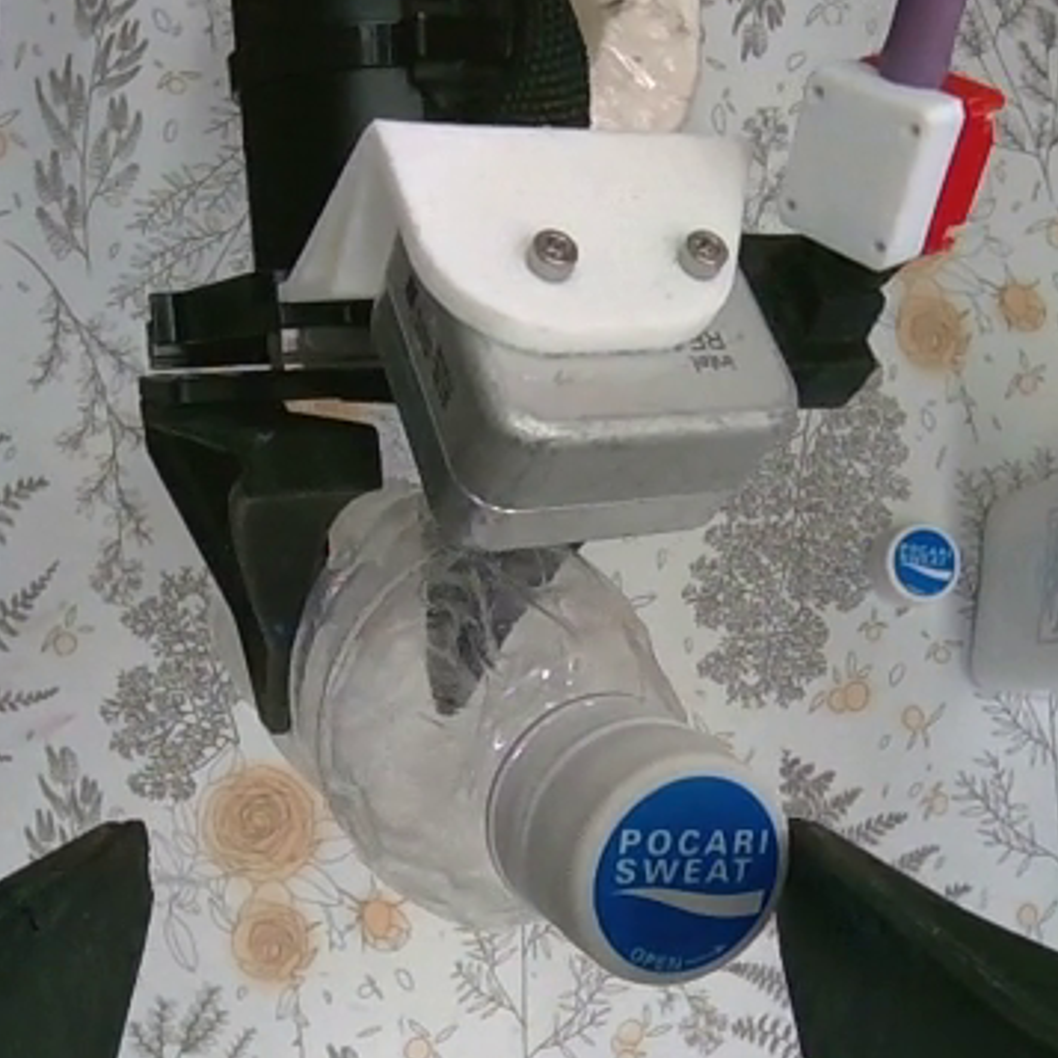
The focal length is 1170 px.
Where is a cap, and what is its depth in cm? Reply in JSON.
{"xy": [635, 834], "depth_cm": 13.0}
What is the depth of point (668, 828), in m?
0.131
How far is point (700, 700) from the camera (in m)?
0.426
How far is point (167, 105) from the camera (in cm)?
40.6
